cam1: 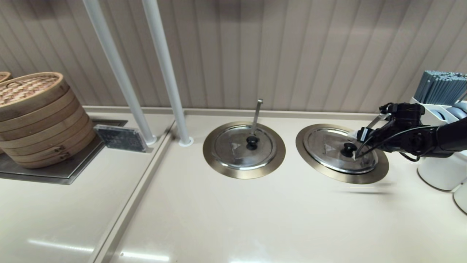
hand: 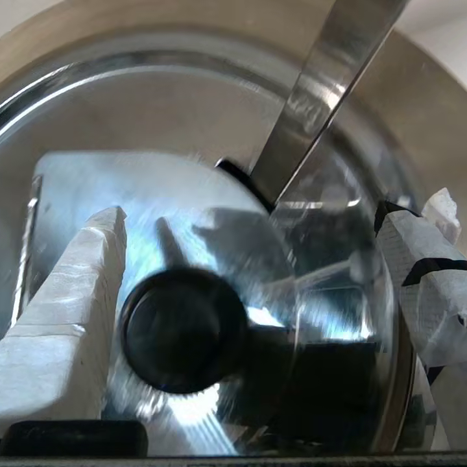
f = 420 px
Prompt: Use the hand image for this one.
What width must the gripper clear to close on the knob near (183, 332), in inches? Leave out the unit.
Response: 1.2

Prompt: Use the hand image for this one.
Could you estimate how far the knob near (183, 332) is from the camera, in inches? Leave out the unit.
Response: 3.9

